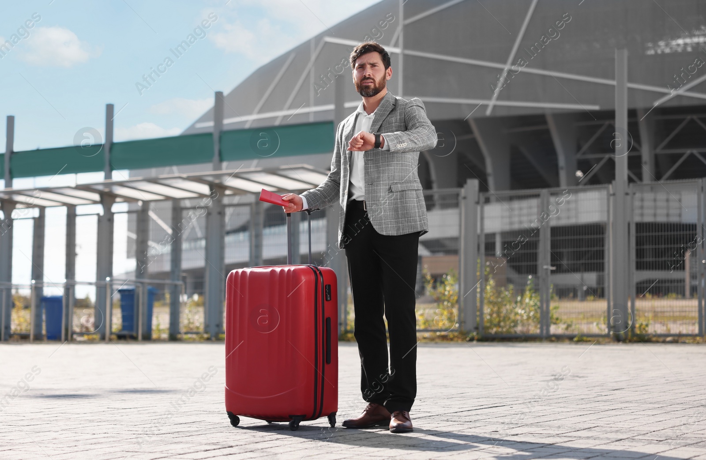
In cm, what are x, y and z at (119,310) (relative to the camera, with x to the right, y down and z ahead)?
(-463, 159, 1525)

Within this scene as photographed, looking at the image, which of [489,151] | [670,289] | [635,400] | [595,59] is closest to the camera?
[635,400]

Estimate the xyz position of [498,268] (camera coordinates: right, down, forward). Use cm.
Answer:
(242, 63, 1277)

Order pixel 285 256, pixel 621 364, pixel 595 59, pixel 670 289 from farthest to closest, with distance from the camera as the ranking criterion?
pixel 595 59
pixel 285 256
pixel 670 289
pixel 621 364

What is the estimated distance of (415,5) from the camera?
21.5 metres

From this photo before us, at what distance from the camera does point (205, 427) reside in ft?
12.4

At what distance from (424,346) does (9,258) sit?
376 inches

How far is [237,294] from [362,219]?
723 mm

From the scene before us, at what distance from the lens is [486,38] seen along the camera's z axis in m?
21.2

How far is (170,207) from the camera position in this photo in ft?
50.8

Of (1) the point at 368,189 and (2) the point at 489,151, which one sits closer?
(1) the point at 368,189

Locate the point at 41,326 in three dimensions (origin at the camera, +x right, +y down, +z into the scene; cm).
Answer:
(-614, 190, 1520)

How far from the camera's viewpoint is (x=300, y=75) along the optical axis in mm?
23484

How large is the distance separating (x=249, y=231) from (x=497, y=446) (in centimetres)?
1224

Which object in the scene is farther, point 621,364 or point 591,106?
point 591,106

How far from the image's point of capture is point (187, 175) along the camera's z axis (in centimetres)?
1333

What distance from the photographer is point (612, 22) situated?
66.8 feet

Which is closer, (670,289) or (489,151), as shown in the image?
(670,289)

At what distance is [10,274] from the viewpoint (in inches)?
635

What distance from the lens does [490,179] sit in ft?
88.5

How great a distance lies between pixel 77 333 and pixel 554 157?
20502 millimetres

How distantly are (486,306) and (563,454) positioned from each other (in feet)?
32.9

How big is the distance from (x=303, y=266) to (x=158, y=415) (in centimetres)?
130
